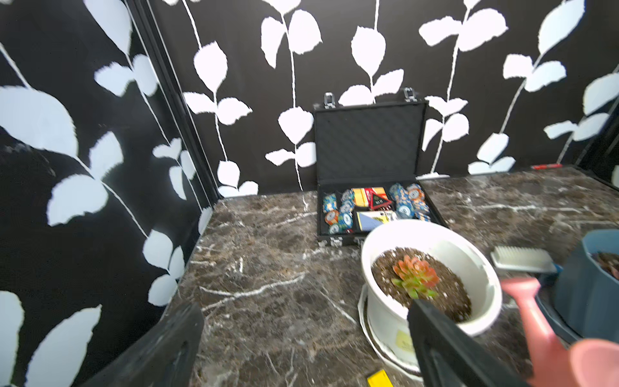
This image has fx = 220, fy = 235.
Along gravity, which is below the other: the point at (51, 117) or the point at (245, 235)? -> the point at (245, 235)
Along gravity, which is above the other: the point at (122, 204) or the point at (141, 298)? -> the point at (122, 204)
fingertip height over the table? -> 31.2 cm
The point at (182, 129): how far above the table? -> 22.3 cm
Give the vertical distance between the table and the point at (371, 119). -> 19.7 cm
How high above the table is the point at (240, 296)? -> 0.0 cm
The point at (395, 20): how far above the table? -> 39.3 cm
